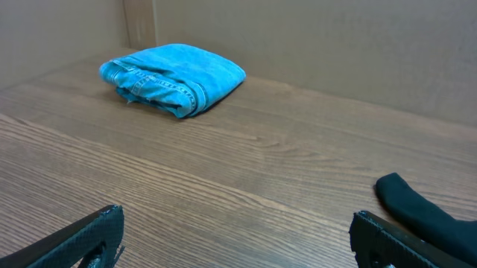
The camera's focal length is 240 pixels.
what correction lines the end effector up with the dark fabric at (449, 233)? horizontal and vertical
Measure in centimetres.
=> 24.1 centimeters to the right and 15.0 centimeters down.
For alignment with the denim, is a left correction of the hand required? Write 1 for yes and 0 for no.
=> 1
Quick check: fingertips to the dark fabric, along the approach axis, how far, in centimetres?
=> That'd be 12.6 centimeters.
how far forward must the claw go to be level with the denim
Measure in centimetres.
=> 35.8 centimeters ahead.
